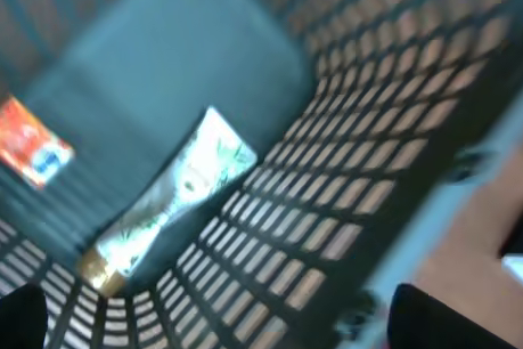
### left or right: which way does the small orange packet go to reach the crinkled silver-and-gold wrapper?
(a) right
(b) left
a

### On screen, must the small orange packet move down or up to reach the crinkled silver-and-gold wrapper?
(a) up
(b) down
b

